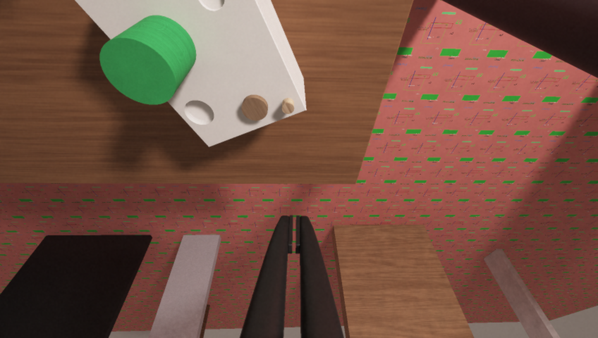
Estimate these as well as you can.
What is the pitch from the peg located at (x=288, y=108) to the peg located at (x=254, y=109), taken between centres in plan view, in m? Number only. 0.031
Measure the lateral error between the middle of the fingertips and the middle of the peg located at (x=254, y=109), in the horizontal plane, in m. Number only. 0.044
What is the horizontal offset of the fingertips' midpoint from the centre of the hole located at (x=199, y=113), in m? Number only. 0.092
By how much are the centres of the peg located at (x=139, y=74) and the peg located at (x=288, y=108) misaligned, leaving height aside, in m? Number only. 0.106
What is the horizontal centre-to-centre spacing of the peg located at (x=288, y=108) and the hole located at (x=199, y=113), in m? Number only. 0.086
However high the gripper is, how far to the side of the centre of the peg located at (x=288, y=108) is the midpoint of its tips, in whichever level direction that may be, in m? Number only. 0.028
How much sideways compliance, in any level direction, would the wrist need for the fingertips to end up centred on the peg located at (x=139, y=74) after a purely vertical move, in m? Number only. 0.126
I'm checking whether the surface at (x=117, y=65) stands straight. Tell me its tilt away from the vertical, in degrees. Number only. 90
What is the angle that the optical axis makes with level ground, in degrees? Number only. 44
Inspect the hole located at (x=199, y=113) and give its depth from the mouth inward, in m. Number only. 0.007
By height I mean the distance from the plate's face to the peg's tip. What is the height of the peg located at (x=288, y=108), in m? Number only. 0.009
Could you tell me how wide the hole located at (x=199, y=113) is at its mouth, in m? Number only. 0.027
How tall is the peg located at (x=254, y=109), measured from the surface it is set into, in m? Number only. 0.006
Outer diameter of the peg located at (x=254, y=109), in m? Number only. 0.024
